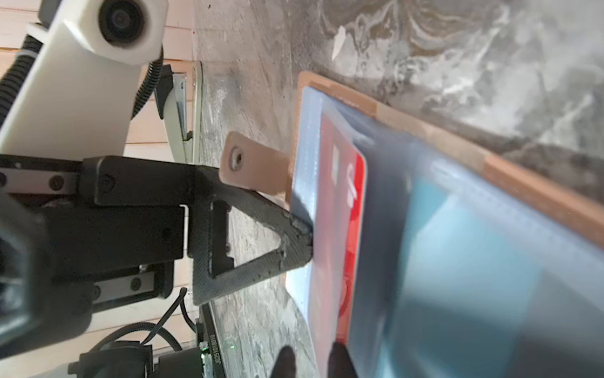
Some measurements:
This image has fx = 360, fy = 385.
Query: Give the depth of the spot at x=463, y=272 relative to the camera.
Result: 7.4cm
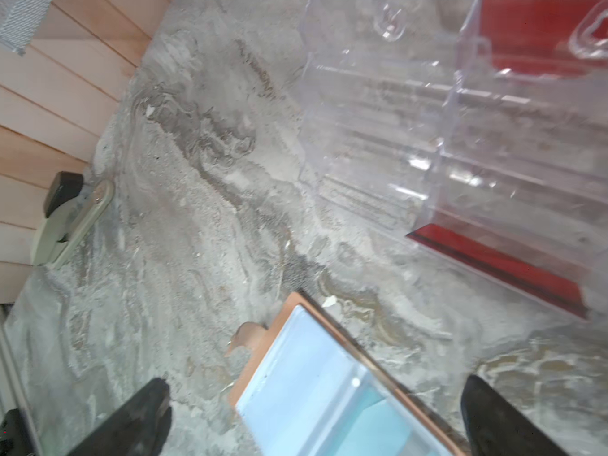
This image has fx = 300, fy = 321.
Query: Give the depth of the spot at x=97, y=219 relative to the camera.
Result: 44.1cm
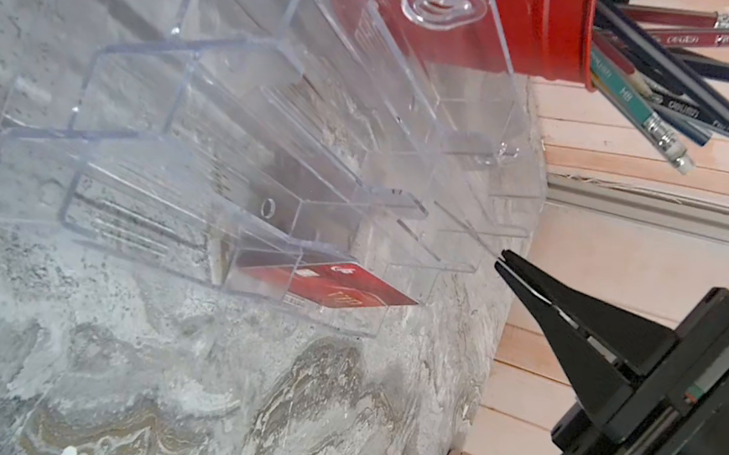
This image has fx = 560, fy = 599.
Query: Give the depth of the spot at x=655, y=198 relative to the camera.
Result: 77.8cm
